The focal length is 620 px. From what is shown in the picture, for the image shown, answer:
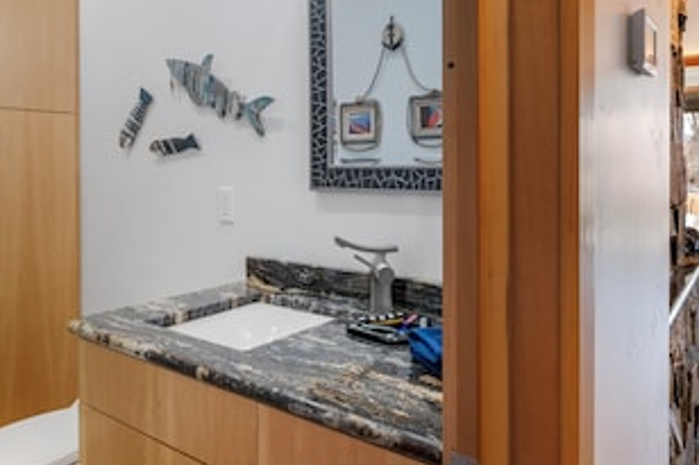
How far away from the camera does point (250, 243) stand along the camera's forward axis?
6.86 feet

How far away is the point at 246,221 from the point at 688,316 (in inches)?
60.5

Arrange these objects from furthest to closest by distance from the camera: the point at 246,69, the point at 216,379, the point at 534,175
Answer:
the point at 246,69 → the point at 216,379 → the point at 534,175

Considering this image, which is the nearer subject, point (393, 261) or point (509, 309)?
point (509, 309)

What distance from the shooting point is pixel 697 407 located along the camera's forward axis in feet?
8.38

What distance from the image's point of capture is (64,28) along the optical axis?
258 cm

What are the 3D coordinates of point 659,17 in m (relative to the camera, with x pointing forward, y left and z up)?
(1.15, -0.57, 0.40)

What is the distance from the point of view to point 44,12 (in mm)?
2510

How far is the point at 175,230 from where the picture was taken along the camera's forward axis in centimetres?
233

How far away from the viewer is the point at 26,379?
8.27ft

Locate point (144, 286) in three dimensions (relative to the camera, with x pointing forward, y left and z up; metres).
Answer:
(2.46, 0.83, -0.21)

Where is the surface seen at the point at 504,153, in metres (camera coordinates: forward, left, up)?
(0.62, -0.15, 0.08)

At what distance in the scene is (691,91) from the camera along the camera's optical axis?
7.88m

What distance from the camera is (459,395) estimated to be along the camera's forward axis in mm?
666

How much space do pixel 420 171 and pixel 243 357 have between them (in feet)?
2.31

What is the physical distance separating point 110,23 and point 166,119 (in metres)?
0.55

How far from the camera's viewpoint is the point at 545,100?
0.60 metres

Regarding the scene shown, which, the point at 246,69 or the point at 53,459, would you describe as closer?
the point at 53,459

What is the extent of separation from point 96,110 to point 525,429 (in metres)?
2.43

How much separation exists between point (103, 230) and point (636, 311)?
224 centimetres

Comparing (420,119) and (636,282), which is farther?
(420,119)

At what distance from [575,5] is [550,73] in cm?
7

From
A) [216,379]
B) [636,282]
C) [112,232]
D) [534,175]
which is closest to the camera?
[534,175]
